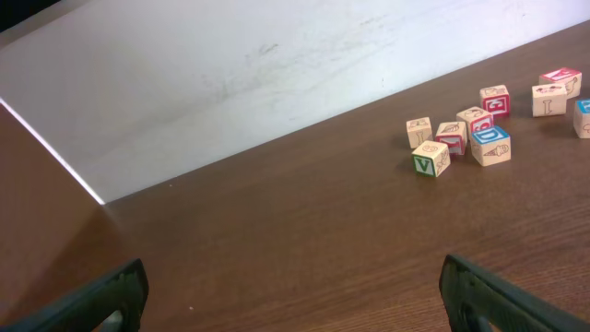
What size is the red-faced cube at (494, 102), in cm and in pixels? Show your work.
Real size ~ 4.0 cm
Opposite edges: (493, 86), (496, 116)
Apparent size = sqrt((496 - 493)**2 + (116 - 86)**2) = 30 px
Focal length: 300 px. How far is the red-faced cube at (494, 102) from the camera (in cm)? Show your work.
Depth = focal length * real size / apparent size = 300 * 4.0 / 30 = 40.0 cm
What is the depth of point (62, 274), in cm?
51.0
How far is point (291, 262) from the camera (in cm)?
33.1
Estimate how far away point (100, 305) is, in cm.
7.2
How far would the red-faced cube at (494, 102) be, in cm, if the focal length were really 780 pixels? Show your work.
Depth = focal length * real size / apparent size = 780 * 4.0 / 30 = 104.0 cm
